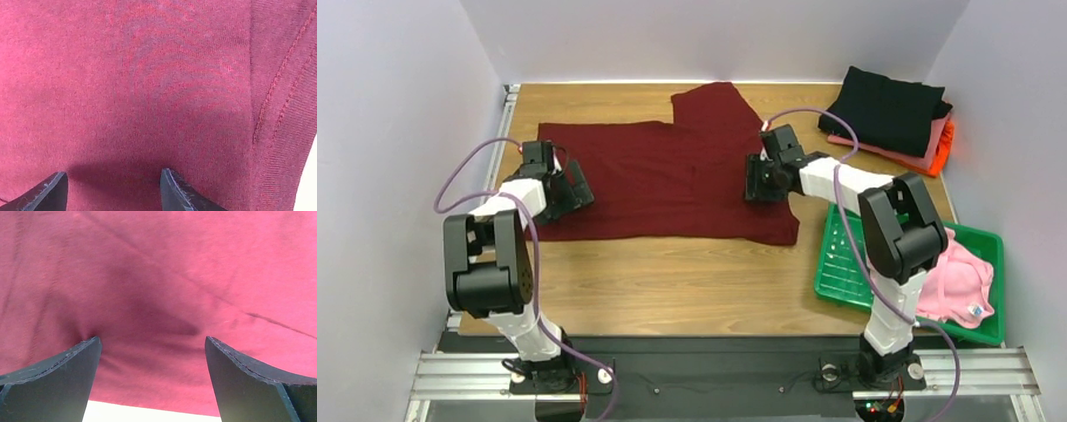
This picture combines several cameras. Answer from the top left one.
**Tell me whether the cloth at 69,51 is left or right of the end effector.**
left

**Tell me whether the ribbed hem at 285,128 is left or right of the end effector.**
right

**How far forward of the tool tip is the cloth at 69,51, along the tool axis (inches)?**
1.6

